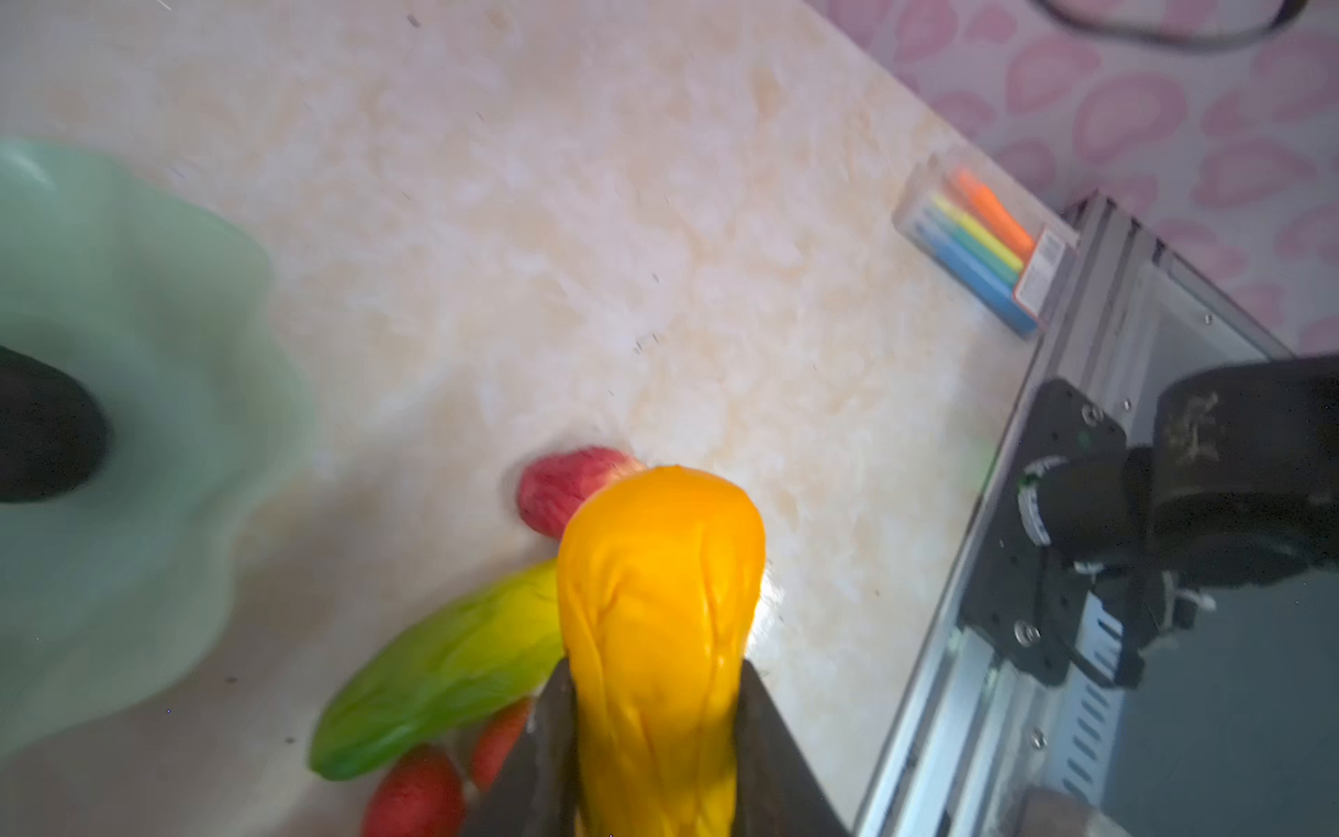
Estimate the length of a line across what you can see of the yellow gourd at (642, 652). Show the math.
Actual size: about 3.0 cm
Edges: (567, 652), (743, 652)
Size in the image = 743 - 567 = 176 px
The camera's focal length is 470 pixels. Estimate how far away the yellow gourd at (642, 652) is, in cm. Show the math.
Distance from the camera = focal length * actual size / size in the image = 470 * 3.0 / 176 = 8.0 cm
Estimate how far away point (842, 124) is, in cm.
38.7
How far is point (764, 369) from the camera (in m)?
0.304
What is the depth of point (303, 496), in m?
0.226
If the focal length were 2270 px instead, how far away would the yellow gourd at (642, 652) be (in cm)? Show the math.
Distance from the camera = focal length * actual size / size in the image = 2270 * 3.0 / 176 = 38.7 cm
